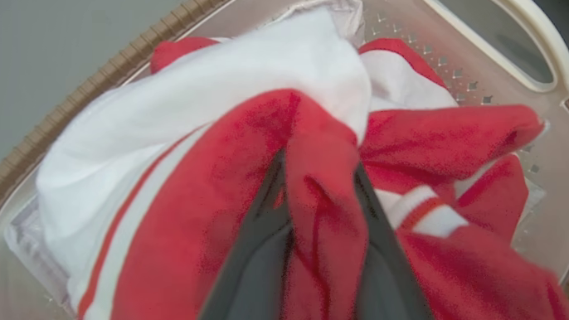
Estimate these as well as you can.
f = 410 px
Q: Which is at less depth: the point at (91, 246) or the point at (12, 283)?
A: the point at (91, 246)
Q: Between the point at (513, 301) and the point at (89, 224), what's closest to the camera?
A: the point at (513, 301)
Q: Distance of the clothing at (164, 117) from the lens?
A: around 4.4 inches
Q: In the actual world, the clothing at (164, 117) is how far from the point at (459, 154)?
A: around 3.0 inches
